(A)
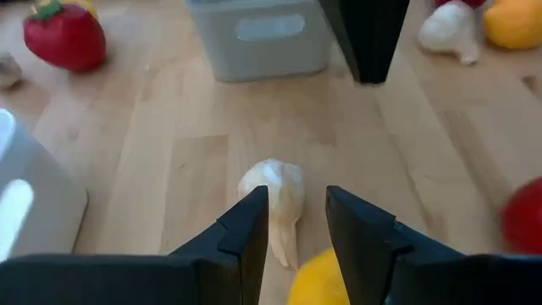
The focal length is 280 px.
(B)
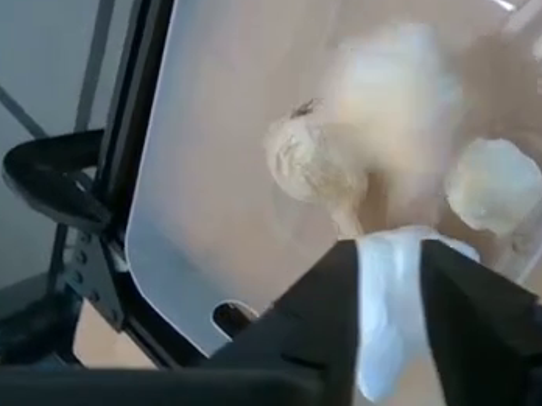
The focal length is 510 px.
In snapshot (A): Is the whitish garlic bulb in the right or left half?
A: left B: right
B
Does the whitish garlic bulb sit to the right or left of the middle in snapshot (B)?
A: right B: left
A
